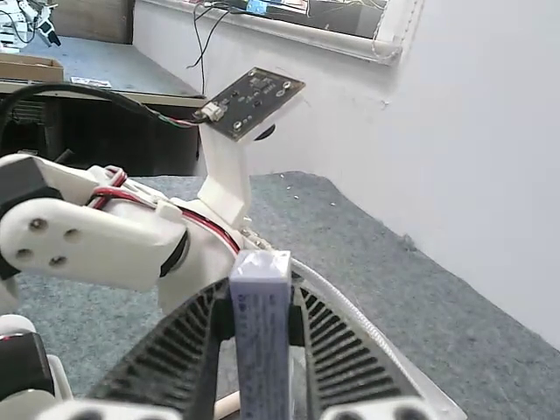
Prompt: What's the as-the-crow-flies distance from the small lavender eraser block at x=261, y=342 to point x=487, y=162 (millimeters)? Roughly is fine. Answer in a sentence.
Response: The Euclidean distance from the small lavender eraser block at x=261, y=342 to point x=487, y=162 measures 464 millimeters.

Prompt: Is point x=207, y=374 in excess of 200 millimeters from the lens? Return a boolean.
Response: False

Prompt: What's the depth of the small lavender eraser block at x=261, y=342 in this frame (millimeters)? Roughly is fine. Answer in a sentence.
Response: From the lens, the small lavender eraser block at x=261, y=342 is about 121 millimeters away.

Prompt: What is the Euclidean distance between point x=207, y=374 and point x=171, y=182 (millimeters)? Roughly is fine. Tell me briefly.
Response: The Euclidean distance from point x=207, y=374 to point x=171, y=182 measures 559 millimeters.

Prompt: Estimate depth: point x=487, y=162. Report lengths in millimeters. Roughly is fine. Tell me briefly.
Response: Point x=487, y=162 appears at a camera distance of 495 millimeters.

